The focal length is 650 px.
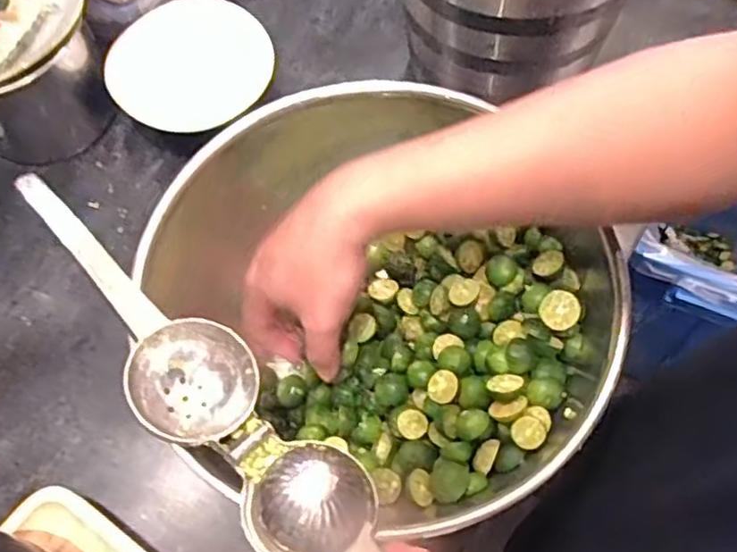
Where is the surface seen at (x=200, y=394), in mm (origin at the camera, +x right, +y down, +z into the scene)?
(-108, 77, 419)

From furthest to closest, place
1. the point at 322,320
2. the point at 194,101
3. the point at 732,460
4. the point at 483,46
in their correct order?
1. the point at 194,101
2. the point at 483,46
3. the point at 322,320
4. the point at 732,460

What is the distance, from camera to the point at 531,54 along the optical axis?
20.61 inches

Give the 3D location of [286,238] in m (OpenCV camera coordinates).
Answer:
(-0.051, -0.023, 0.411)

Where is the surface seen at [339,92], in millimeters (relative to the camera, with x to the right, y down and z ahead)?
(-22, -140, 509)

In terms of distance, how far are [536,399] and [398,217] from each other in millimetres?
161

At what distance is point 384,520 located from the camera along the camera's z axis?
1.424ft

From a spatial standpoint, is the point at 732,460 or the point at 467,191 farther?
the point at 467,191

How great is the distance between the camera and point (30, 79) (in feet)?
1.851

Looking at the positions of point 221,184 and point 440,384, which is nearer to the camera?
point 440,384

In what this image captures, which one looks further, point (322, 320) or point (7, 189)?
point (7, 189)

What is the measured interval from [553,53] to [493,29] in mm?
59

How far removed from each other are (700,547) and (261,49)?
0.519 m

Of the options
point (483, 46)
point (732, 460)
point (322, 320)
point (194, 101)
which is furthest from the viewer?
point (194, 101)

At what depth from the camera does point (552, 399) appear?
17.20 inches

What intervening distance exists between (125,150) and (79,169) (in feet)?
0.151

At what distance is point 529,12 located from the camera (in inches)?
18.82

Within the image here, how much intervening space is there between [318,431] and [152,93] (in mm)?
335

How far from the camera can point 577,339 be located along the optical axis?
0.463m

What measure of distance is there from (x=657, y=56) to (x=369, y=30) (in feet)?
1.294

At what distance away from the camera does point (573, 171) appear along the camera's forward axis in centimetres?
36.2

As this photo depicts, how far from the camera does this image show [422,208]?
0.383 m

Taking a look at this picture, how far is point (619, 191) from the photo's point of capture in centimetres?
36.4
